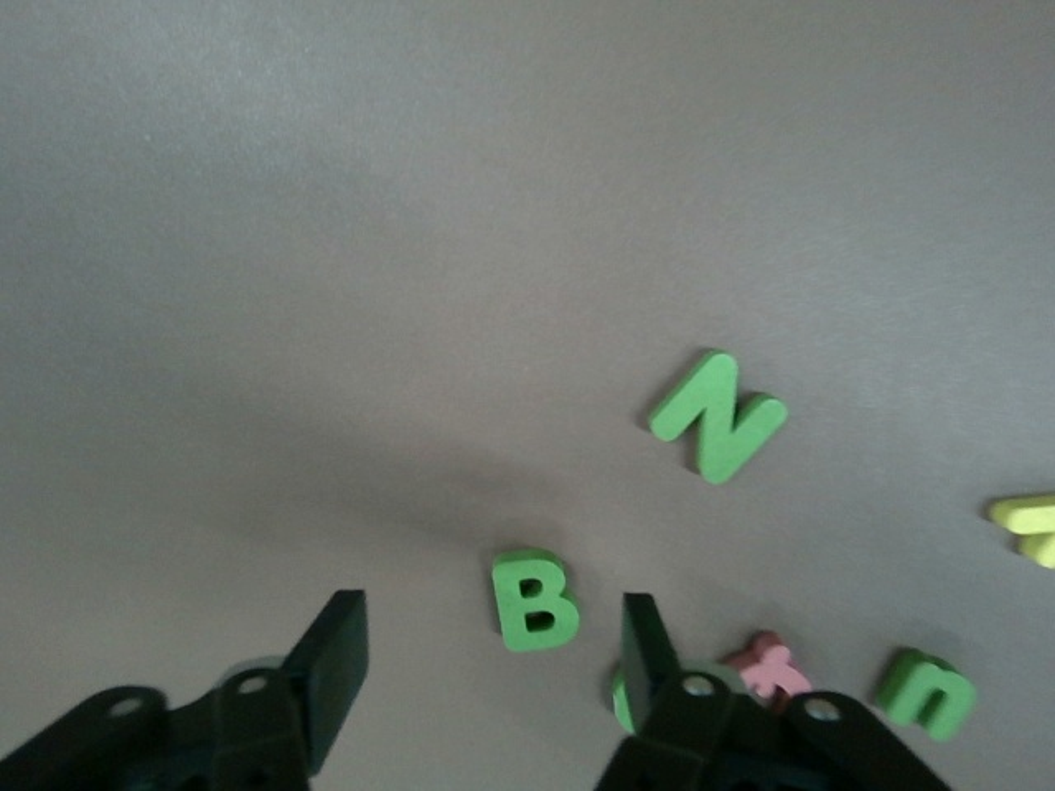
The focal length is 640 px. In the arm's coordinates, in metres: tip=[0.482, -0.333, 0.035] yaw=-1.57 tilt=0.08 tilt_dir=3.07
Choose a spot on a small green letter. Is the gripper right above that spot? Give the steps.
Small green letter: pixel (536, 605)
Going straight down, the gripper lands at: (500, 582)
Gap right in the image ≈ 0.011 m
Gap up in the image ≈ -0.009 m
Image right, in the arm's axes = (cos(yaw), sin(yaw)) = (cos(-1.57), sin(-1.57)) = (0.001, -1.000)
Image up, in the arm's axes = (-sin(yaw), cos(yaw)) = (1.000, 0.001)
Move = gap right · image right + gap up · image up = 0.011 · (0.001, -1.000) + (-0.009) · (1.000, 0.001) = (-0.009, -0.011) m
New position = tip + move = (0.482, -0.333) + (-0.009, -0.011) = (0.473, -0.344) m
Distance to move = √((-0.009)² + (-0.011)²) = 0.014 m
Lined up (within 0.02 m)? 0.014 < 0.02, so yes
